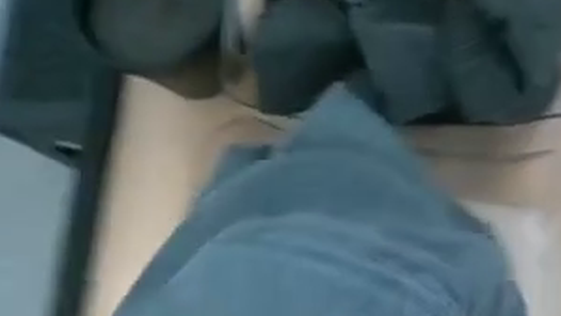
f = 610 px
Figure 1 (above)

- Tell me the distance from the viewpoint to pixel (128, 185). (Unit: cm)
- 54.1 cm
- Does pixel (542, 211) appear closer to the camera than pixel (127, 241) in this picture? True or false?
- true
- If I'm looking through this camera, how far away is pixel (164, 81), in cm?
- 49.2 cm
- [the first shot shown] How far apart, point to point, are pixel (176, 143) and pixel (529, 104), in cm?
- 30.9 cm
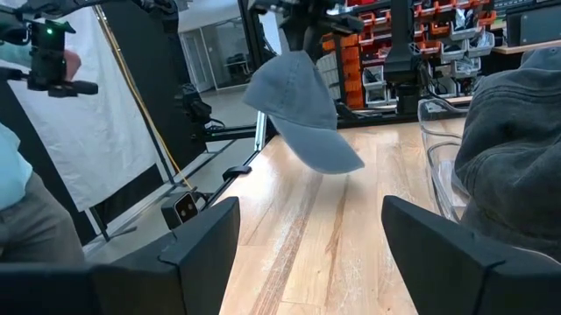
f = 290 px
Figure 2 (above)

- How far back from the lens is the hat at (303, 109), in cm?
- 42.7 cm
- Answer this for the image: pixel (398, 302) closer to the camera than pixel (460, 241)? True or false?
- false
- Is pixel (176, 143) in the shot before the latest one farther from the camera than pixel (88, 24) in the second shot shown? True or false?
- false
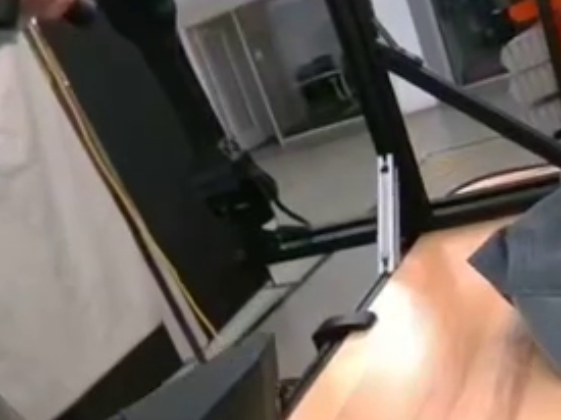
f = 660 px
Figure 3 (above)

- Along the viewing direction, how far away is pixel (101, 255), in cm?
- 280.6 cm
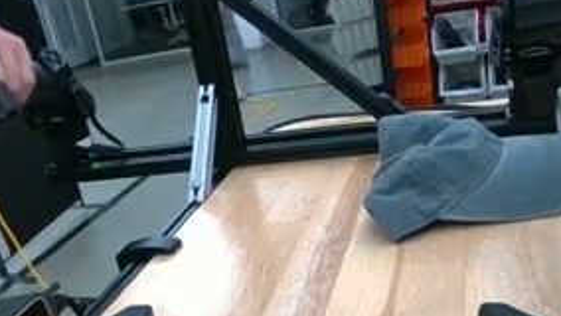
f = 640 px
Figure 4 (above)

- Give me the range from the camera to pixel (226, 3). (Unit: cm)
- 77.5 cm
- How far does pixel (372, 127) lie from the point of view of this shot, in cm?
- 80.8 cm
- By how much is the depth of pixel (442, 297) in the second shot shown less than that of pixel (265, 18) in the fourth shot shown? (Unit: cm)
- 70.1 cm
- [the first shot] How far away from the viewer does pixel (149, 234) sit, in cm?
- 52.1 cm
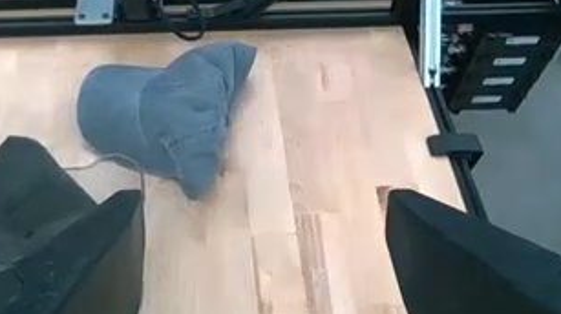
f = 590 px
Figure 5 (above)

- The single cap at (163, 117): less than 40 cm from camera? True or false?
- false
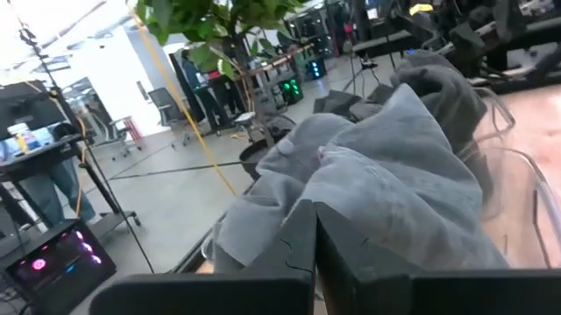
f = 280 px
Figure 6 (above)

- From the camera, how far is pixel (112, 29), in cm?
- 419.8 cm
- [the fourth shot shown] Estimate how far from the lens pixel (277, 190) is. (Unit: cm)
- 71.7 cm
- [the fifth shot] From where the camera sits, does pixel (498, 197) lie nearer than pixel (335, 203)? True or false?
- false
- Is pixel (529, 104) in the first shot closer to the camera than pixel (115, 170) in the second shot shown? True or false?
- true
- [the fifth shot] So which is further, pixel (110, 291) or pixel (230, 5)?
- pixel (230, 5)
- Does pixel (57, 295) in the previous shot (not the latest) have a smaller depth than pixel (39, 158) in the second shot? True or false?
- true
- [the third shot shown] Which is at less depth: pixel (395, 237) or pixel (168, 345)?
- pixel (395, 237)
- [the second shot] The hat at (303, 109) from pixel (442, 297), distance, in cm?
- 37.1 cm
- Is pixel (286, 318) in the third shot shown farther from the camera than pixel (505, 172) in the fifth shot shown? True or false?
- true
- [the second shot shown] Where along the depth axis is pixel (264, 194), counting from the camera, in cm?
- 50.9 cm
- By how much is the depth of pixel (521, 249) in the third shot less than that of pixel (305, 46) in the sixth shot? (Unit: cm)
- 376.2 cm
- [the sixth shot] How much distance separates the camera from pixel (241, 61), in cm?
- 41.5 cm
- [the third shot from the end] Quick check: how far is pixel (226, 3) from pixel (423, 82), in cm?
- 224.1 cm
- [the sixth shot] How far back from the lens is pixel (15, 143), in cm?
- 182.3 cm
